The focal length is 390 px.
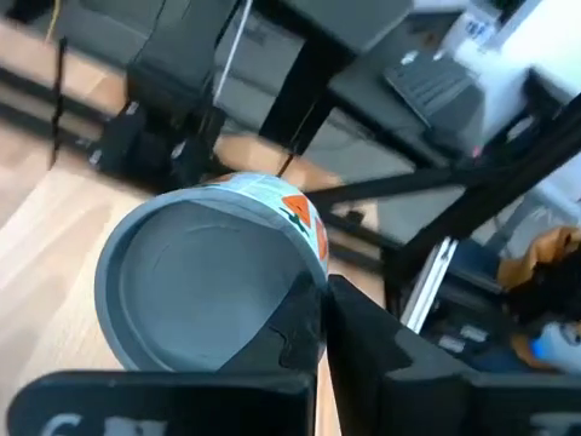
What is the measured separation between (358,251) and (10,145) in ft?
1.467

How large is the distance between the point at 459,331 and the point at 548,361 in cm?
26.5

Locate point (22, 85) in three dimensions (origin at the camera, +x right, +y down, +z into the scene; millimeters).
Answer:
(-322, -159, 461)

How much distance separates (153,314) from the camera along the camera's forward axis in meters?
0.122

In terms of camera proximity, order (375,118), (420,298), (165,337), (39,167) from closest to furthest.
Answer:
(165,337) < (39,167) < (420,298) < (375,118)

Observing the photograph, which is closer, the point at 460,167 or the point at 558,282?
the point at 460,167

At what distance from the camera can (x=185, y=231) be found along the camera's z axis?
0.379 ft

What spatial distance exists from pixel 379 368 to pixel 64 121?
1.674ft

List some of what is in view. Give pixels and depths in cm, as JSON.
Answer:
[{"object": "carrot can", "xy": [208, 285], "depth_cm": 11.9}]

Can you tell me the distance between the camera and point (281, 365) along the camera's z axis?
2.35 inches

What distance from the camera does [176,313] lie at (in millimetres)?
122

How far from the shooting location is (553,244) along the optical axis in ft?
3.888

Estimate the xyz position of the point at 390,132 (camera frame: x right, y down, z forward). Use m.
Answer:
(0.190, -0.162, 0.751)

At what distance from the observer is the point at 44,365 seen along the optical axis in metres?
0.272

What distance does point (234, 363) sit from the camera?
0.060m

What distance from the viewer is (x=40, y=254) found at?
31.7cm

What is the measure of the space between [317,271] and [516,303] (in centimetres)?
64.2

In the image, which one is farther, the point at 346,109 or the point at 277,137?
the point at 277,137
